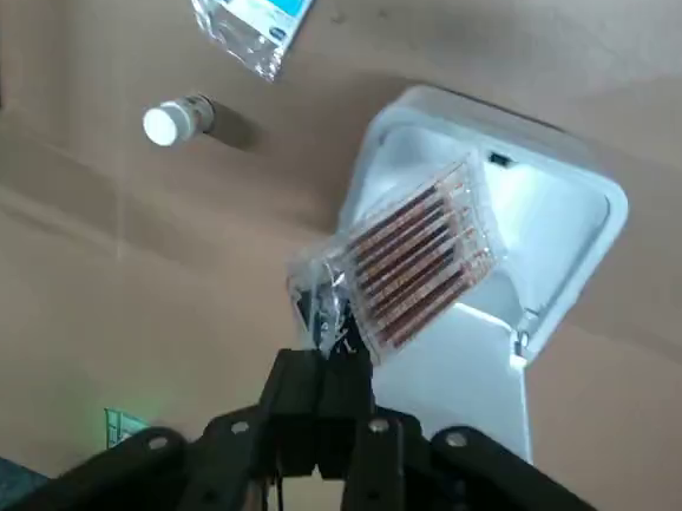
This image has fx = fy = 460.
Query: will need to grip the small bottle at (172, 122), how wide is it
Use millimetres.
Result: 33 millimetres
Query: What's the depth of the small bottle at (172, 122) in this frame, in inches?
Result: 13.7 inches
